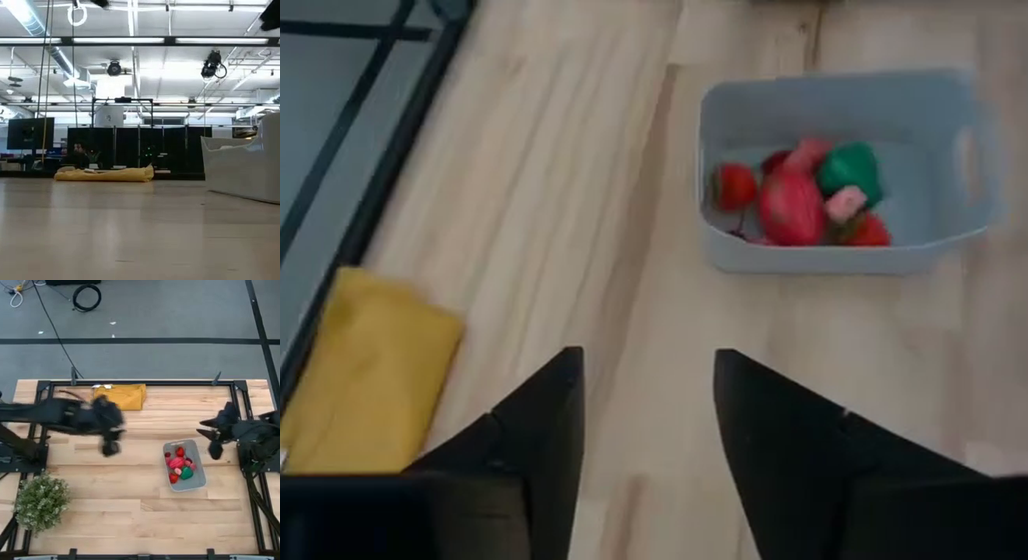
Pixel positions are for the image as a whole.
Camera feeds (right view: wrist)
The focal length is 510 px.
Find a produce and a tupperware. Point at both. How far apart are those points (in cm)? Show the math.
Produce: pixel (798, 198), depth ≈ 39.9 cm
Tupperware: pixel (836, 258), depth ≈ 37.6 cm
Difference across the image ≈ 5.2 cm
Depth difference = 39.9 - 37.6 = 2.3 cm
Distance = √(difference across the image² + depth difference²) = √(5.2² + 2.3²) = 5.7 cm
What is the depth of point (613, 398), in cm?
40.5
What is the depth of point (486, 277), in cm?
46.7
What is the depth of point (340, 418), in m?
0.427
